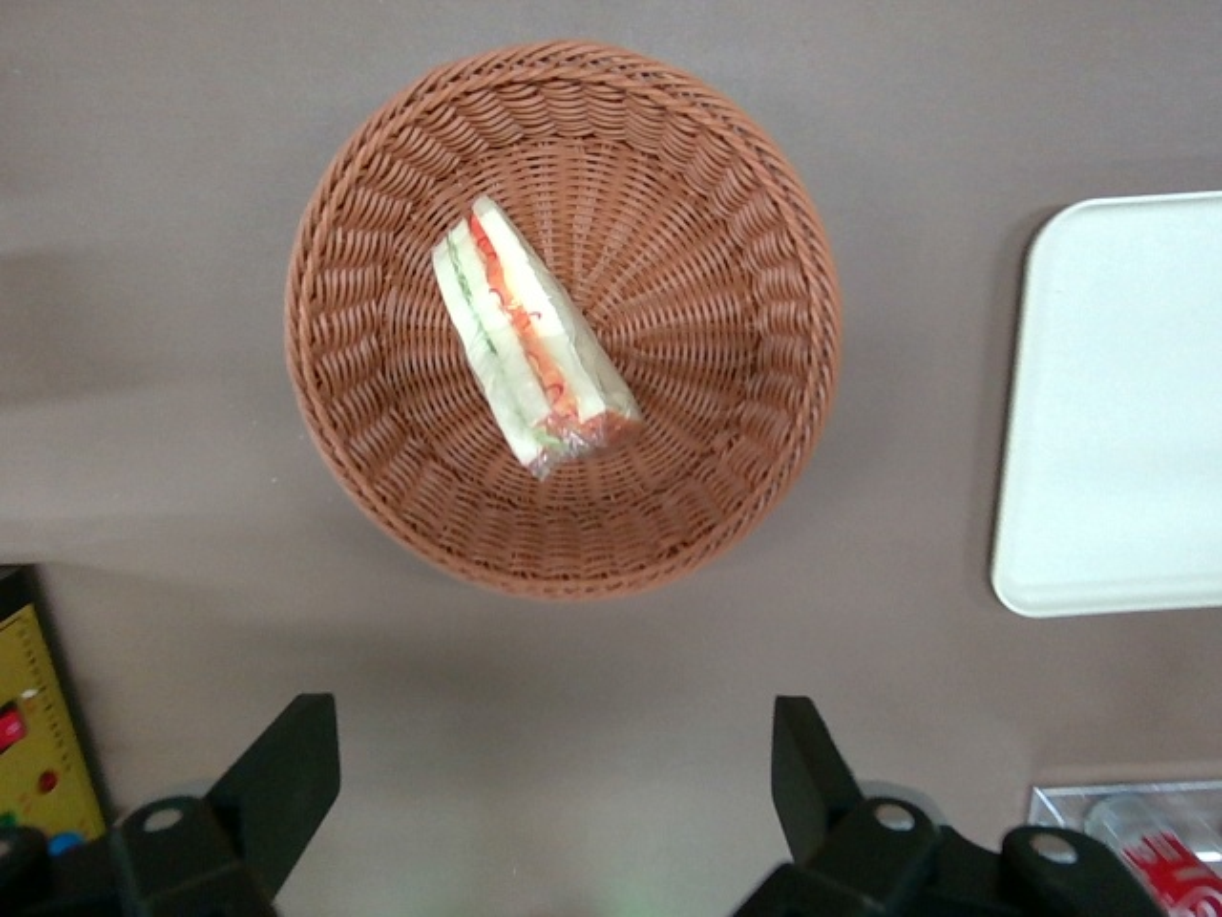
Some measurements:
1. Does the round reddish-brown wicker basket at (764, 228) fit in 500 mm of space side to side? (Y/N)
Y
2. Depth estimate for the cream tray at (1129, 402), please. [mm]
455
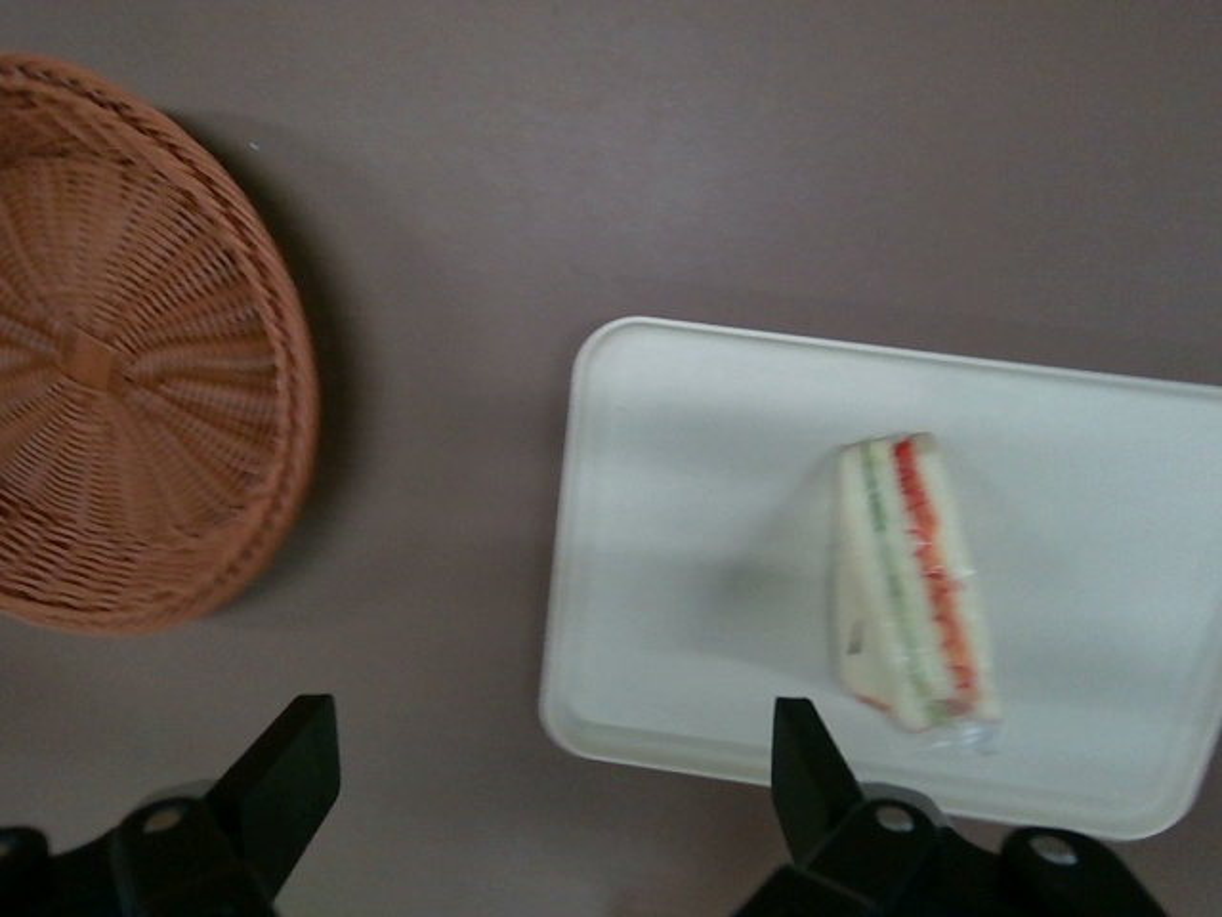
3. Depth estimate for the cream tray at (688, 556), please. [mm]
420
